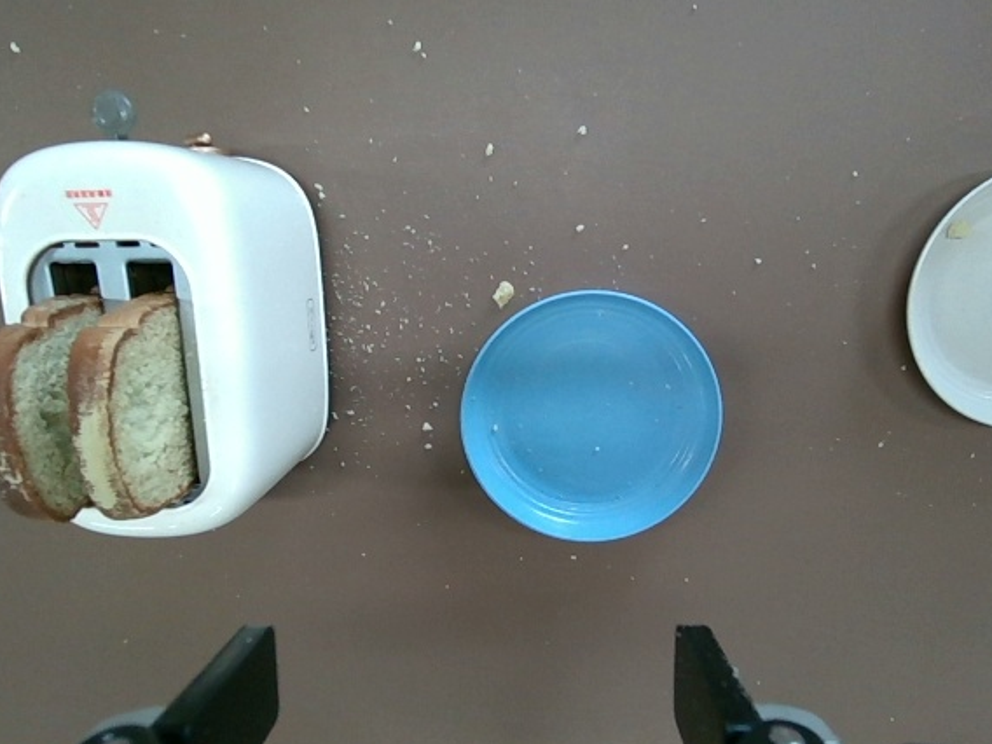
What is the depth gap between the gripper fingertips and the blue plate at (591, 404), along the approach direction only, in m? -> 0.369
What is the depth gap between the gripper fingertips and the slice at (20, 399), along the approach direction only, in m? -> 0.149
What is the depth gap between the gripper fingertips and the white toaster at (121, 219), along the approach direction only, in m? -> 0.197
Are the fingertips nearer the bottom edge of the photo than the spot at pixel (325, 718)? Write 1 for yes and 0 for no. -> 0
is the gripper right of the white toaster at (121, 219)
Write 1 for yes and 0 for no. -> 1
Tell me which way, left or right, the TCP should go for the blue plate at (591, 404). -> right
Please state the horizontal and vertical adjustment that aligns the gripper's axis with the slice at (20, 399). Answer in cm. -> left 22.1, then up 4.3
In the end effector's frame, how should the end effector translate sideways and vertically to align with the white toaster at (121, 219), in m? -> left 0.198, then up 0.132
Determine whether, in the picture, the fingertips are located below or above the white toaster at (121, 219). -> below
